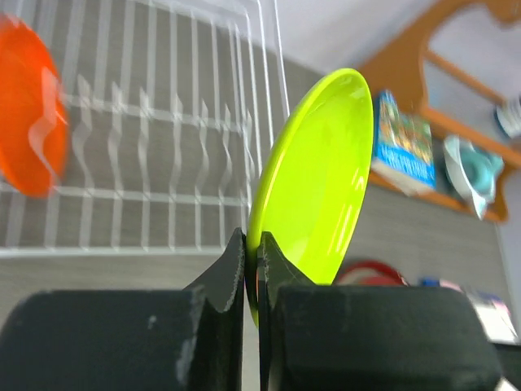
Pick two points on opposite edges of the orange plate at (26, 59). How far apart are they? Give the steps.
Real size ≈ 14.8 cm
Edge pixels: (34, 32), (34, 195)
Size in the image = 195 - 32 = 163 px
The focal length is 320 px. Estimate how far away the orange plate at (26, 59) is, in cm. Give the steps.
Distance from the camera = focal length * real size / size in the image = 320 * 14.8 / 163 = 29.1 cm
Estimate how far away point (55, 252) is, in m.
0.327
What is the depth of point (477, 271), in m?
0.650
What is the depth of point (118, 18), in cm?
44.1
